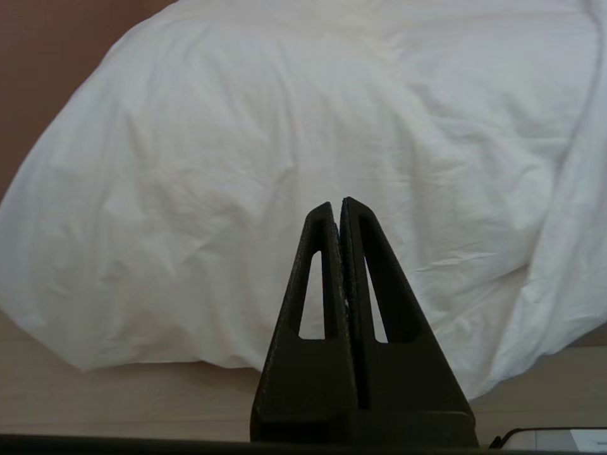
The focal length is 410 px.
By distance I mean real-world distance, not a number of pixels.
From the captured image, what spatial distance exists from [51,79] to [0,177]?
0.50 meters

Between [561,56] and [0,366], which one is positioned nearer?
[561,56]

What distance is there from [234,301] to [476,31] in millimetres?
474

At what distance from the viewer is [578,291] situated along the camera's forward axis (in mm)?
438

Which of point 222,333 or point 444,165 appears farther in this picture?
point 222,333

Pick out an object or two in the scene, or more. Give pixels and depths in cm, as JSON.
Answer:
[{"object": "hanging duvet", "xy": [289, 145], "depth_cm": 48.1}]

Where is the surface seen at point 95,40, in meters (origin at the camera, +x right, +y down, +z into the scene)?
(-0.956, -0.858, 1.885)

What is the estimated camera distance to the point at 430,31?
1.832 feet

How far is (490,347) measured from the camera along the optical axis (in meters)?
0.49

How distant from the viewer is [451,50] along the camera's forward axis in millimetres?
502

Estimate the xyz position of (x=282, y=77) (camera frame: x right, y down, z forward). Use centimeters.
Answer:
(-2.4, -17.8, 49.0)

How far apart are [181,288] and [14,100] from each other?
127.7 cm

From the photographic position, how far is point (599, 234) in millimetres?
435

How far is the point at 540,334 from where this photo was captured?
17.79 inches

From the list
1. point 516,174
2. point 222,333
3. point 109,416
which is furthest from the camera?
point 109,416

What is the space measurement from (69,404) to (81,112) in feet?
1.99

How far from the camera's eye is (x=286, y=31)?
538 mm

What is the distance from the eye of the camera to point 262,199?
491 mm
